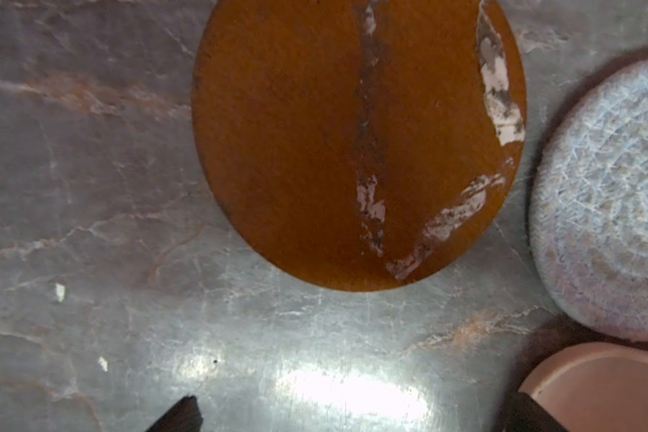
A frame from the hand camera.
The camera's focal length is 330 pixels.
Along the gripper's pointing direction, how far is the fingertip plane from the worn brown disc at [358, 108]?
0.05m
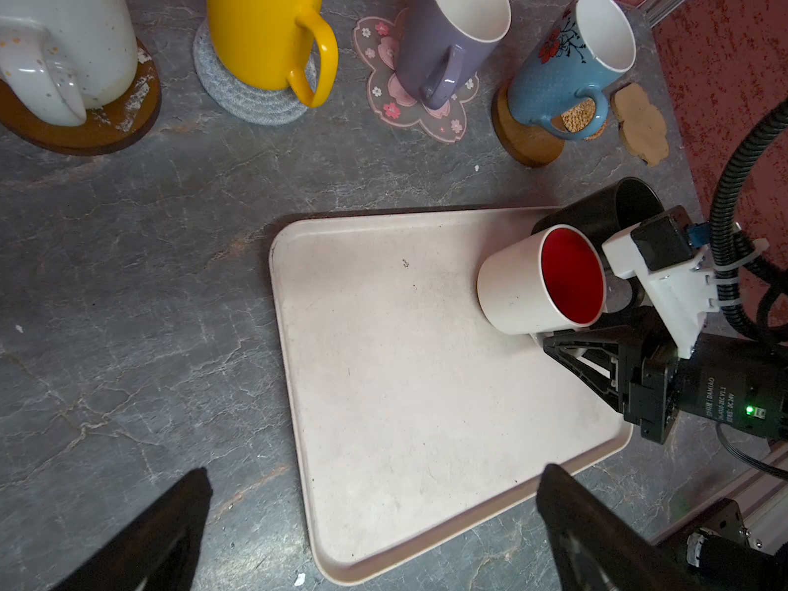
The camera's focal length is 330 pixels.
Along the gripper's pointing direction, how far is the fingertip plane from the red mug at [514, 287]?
0.21m
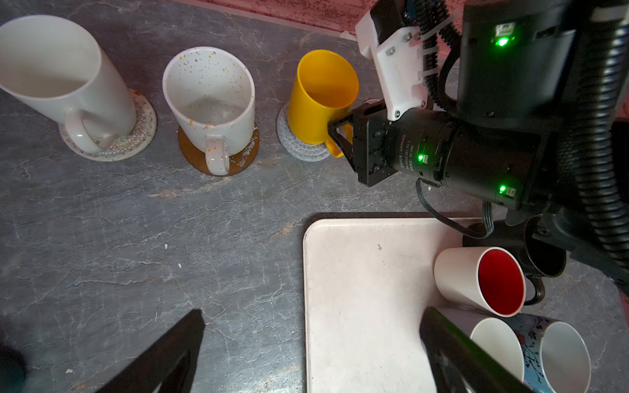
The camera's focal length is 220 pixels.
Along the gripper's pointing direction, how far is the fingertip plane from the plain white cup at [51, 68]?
0.20m
